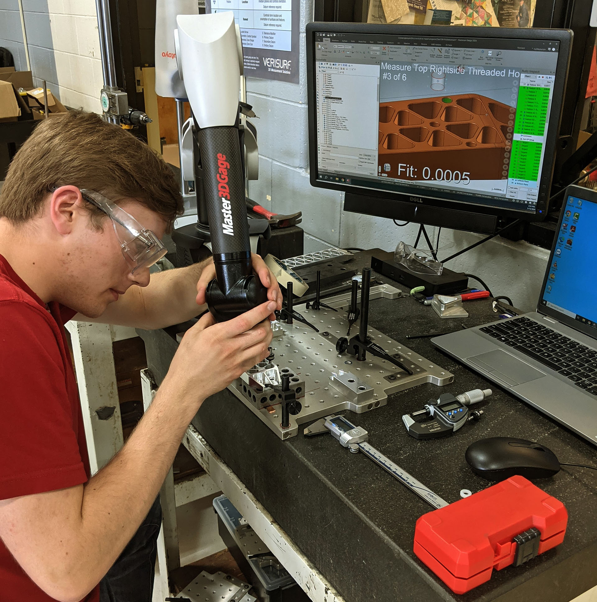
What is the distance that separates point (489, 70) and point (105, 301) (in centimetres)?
75

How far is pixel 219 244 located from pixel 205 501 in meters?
1.27

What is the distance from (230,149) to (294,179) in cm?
110

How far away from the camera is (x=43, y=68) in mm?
3652

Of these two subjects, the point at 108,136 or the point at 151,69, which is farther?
the point at 151,69

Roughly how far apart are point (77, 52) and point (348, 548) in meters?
3.03

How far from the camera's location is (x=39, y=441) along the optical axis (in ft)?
2.13

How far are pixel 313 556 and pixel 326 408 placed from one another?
0.64 ft

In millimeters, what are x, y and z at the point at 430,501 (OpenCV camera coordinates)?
(153, 232, 680)

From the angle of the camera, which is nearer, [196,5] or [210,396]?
[210,396]

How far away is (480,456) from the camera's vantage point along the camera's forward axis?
0.72 metres

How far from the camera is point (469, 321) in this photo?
1135mm

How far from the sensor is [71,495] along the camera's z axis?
66 cm

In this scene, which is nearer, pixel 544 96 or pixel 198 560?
pixel 544 96

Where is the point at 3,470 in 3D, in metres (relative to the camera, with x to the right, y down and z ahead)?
(-0.31, 0.18, 0.62)

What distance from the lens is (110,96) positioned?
6.00 feet

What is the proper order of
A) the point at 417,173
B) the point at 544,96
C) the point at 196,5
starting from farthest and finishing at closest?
the point at 196,5 > the point at 417,173 > the point at 544,96

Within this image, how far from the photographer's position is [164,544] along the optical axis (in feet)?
4.62

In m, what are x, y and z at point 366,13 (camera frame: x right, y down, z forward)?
(0.20, -0.83, 1.70)

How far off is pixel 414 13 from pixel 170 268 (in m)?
0.94

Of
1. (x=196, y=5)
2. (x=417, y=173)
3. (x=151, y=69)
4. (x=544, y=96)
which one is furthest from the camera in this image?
(x=151, y=69)

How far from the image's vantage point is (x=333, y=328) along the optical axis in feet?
3.49

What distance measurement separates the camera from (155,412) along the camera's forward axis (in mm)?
773
